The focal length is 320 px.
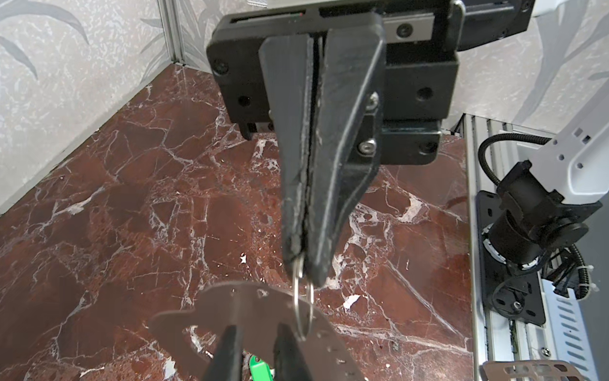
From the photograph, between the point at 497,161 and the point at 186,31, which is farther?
the point at 186,31

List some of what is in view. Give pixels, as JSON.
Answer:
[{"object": "flat metal tag", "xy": [237, 305]}, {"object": "thin keyring", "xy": [302, 305]}]

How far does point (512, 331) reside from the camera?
1.588 feet

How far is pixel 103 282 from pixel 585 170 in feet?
1.949

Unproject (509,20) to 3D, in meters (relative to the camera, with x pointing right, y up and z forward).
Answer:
(0.118, 0.094, 0.200)

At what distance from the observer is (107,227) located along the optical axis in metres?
0.485

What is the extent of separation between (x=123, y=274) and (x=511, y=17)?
1.630ft

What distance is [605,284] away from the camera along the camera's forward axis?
53.5cm

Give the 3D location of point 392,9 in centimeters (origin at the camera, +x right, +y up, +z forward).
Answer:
(3.5, 6.9, 13.2)

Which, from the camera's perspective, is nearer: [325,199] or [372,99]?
[325,199]

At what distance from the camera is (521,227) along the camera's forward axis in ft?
1.503

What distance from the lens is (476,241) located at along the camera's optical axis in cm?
55.3

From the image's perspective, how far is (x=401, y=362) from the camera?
0.435m

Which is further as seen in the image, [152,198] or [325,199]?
[152,198]

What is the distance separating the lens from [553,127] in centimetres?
73.3

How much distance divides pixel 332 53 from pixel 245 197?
0.458 metres

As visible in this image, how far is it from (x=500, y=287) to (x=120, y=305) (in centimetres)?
51.1

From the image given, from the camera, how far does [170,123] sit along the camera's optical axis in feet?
2.128
